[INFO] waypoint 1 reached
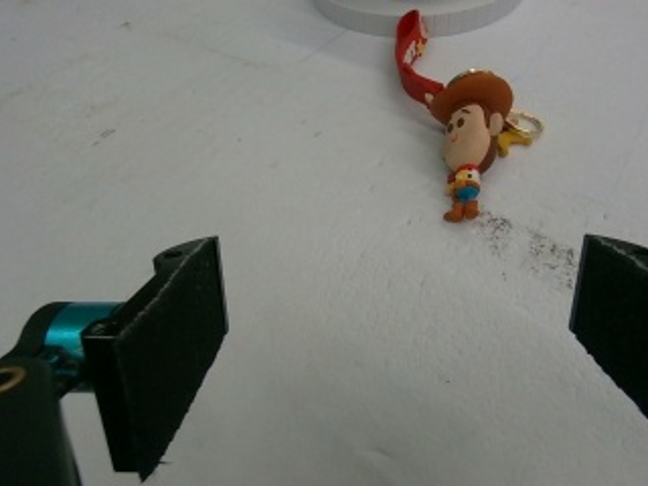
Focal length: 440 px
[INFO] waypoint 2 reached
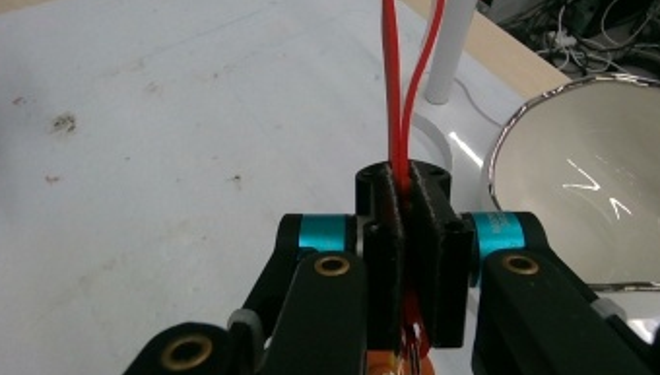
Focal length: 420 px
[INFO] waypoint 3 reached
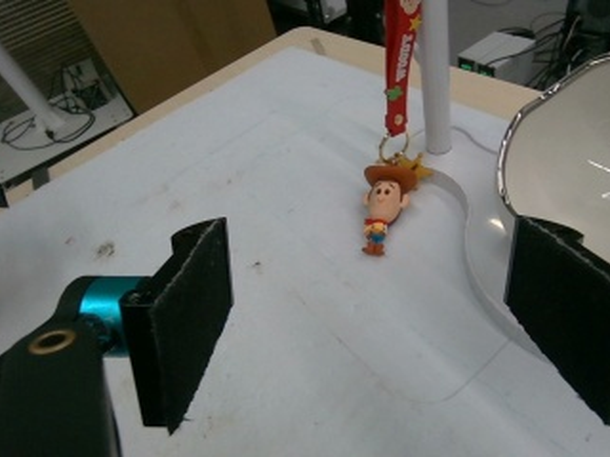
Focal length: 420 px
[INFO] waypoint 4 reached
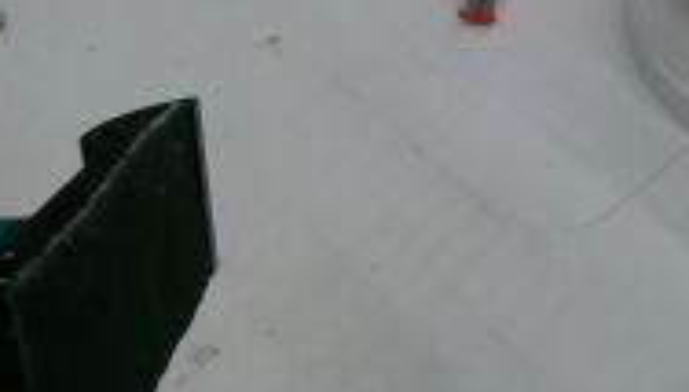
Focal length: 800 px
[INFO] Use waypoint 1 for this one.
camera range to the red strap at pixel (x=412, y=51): 10.6 inches
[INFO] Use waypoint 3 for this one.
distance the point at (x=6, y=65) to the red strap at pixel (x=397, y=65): 78.7 inches
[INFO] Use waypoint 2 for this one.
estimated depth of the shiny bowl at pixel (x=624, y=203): 10.3 inches
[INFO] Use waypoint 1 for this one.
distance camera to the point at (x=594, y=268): 3.6 inches
